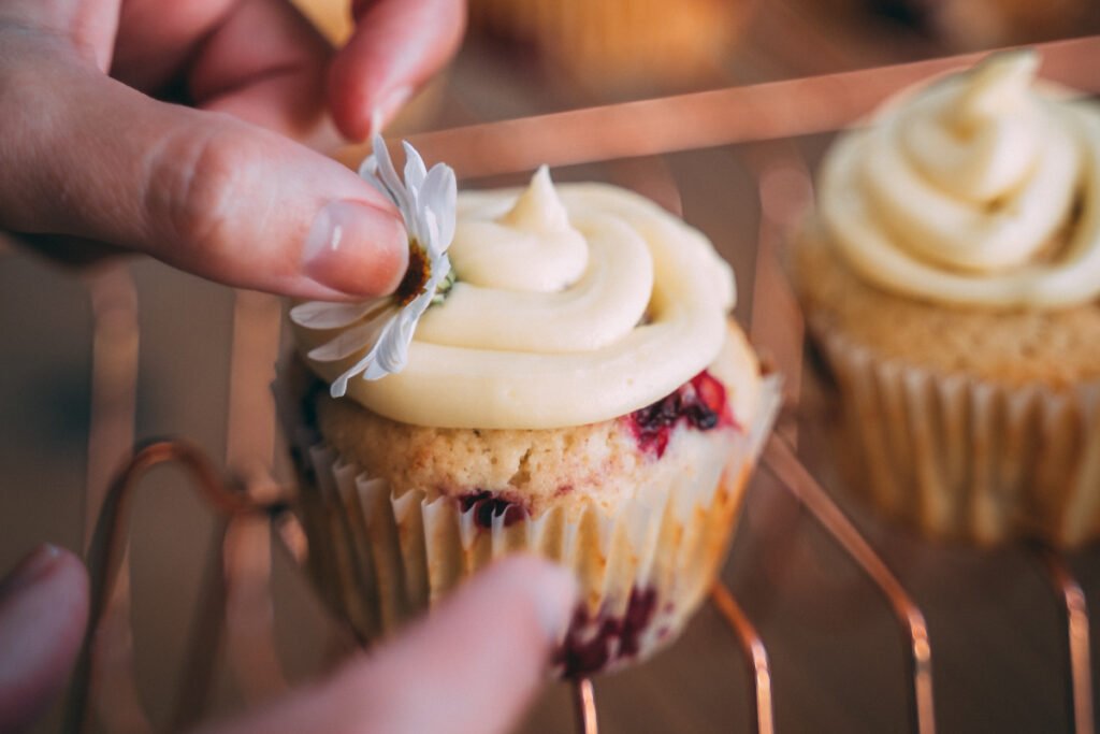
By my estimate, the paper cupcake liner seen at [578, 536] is two hundred twenty-five millimetres from the camera.
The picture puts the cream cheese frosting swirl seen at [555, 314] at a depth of two hundred twenty millimetres.
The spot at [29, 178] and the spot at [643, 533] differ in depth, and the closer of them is the spot at [29, 178].
